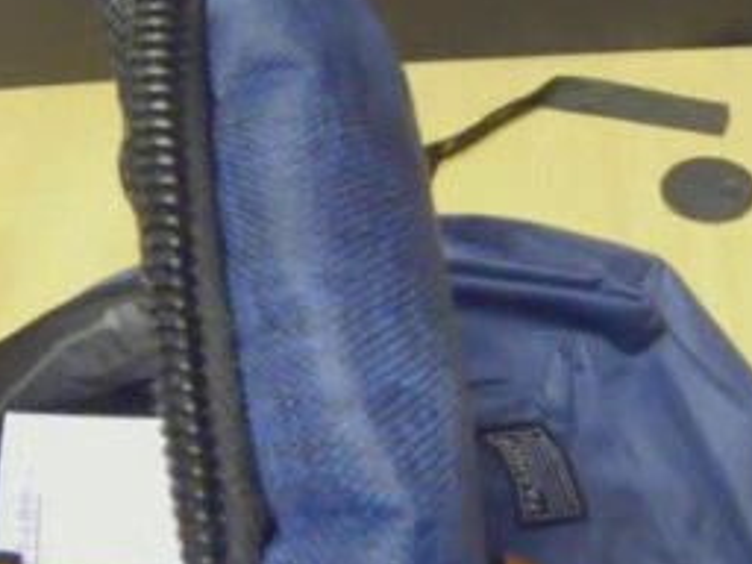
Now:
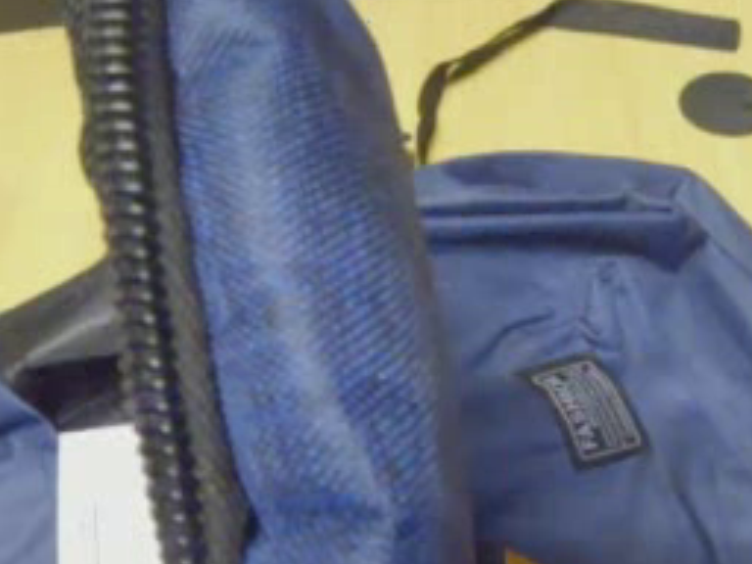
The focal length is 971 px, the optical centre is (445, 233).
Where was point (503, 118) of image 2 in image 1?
[489, 194]
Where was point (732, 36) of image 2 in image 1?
[720, 120]
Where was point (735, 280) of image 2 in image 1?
[686, 371]
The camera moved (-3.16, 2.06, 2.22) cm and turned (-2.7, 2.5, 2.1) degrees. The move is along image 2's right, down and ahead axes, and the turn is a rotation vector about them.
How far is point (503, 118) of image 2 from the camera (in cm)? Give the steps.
In image 1: (489, 194)
Lens distortion: too large to triangulate
Depth by eye ~ 51.6 cm
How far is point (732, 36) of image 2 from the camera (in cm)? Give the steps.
In image 1: (720, 120)
Lens distortion: too large to triangulate
Depth by eye ~ 53.7 cm
